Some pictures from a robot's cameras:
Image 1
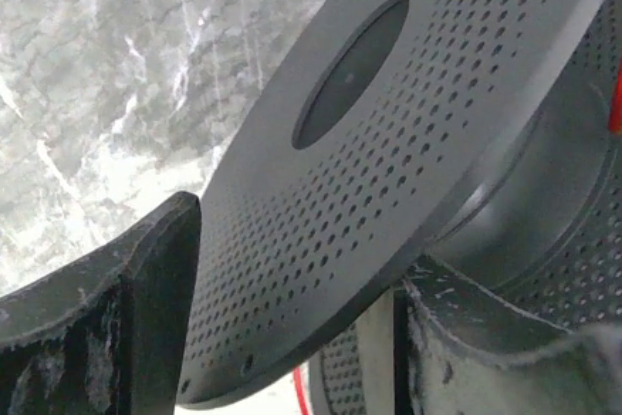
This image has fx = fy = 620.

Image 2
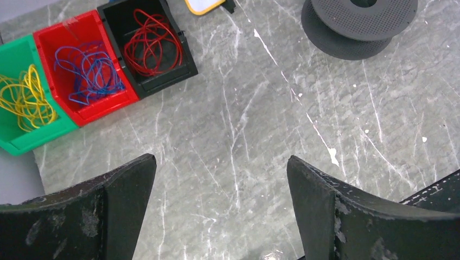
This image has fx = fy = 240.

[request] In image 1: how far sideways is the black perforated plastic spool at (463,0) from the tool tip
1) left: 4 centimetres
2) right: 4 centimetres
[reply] 2)
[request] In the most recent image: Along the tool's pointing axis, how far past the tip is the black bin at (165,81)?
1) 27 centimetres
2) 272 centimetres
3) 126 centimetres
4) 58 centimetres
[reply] 1)
